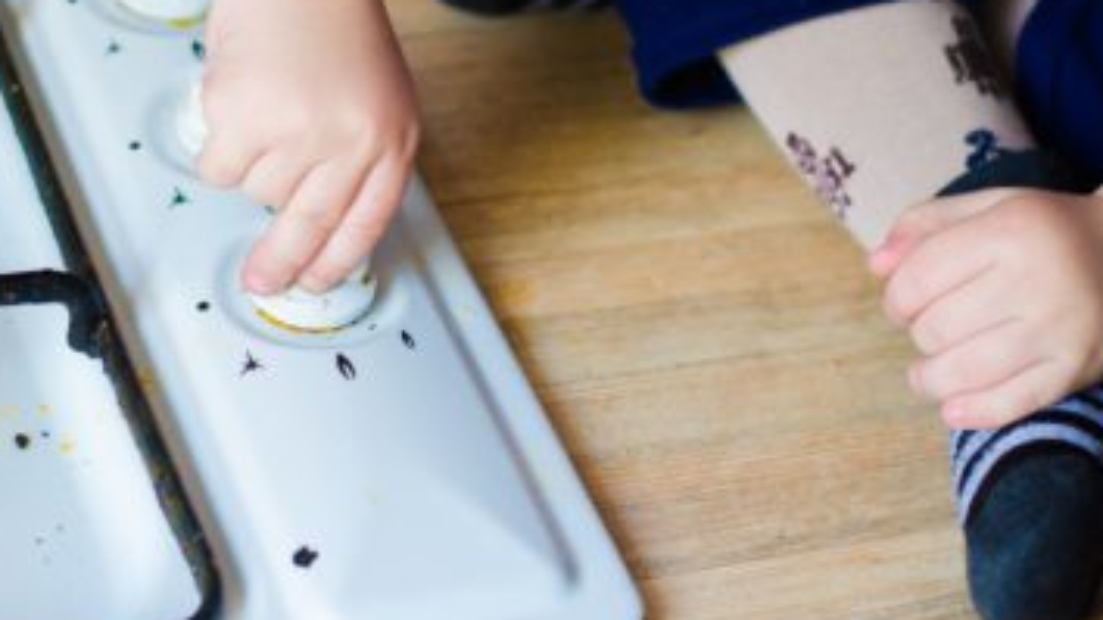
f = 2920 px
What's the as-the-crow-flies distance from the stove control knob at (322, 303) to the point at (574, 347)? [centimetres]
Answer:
about 10.4 centimetres
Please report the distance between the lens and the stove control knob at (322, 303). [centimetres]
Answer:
about 93.5 centimetres
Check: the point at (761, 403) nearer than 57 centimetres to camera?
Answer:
no
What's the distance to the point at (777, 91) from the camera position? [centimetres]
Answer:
about 107.5 centimetres
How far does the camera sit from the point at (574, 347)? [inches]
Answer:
about 39.2 inches
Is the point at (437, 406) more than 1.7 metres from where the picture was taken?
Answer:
no
